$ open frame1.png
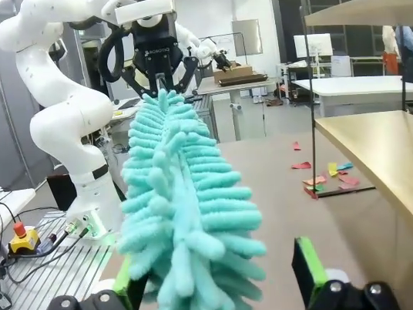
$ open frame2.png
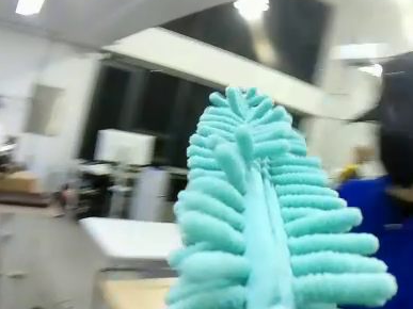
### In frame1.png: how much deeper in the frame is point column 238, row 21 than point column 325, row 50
0.90 meters

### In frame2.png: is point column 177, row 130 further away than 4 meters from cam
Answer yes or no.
Yes

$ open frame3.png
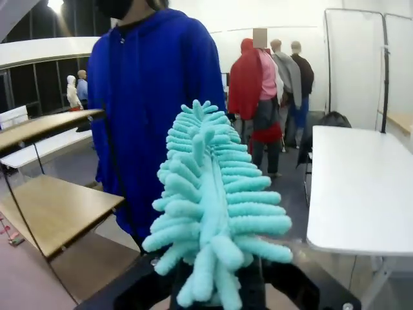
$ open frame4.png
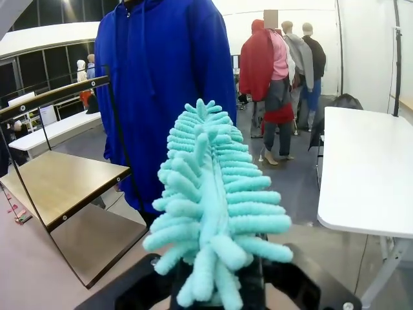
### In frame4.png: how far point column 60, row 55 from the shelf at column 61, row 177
7.81 meters

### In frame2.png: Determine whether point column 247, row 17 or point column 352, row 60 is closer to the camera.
Point column 352, row 60

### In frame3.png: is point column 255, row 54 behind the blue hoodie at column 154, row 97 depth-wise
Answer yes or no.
Yes

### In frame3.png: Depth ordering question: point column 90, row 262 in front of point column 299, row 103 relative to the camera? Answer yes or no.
Yes

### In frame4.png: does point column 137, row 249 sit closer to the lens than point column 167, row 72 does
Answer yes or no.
Yes

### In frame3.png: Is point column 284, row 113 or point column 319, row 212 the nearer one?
Point column 319, row 212

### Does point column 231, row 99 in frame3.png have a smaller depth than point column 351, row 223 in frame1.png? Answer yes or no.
No

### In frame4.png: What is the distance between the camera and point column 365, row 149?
0.76 meters

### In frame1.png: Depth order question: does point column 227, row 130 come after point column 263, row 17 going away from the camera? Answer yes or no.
No

